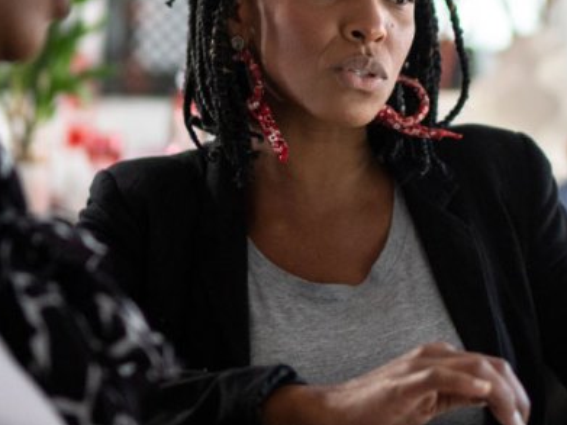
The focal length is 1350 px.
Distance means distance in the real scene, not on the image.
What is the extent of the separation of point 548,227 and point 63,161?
13.9 ft

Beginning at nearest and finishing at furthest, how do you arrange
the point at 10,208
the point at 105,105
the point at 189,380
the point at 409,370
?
1. the point at 10,208
2. the point at 409,370
3. the point at 189,380
4. the point at 105,105

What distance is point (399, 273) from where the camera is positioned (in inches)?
60.0

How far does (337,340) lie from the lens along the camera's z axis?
1.46 metres

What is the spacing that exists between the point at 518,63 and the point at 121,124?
4730 millimetres

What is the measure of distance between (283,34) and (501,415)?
64 centimetres

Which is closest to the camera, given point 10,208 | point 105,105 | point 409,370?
point 10,208

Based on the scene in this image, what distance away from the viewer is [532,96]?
2.82 m

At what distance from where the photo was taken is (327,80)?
144 centimetres

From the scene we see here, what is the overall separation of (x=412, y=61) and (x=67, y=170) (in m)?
3.70

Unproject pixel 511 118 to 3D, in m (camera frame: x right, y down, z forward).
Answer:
(0.48, -0.20, 2.82)

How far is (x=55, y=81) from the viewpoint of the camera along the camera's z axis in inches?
168

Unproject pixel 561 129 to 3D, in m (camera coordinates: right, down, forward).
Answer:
(0.59, -0.18, 2.84)

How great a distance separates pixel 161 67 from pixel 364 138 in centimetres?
588

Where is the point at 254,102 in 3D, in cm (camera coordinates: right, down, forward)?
(-3, -13, 154)

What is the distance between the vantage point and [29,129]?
4289mm

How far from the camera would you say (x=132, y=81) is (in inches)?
288

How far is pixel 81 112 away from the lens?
6.64 meters

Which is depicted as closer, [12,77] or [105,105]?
[12,77]

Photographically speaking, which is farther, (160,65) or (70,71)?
(160,65)

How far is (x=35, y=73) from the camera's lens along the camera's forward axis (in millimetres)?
4275

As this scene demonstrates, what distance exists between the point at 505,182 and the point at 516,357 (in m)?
0.22

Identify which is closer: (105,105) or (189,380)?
(189,380)
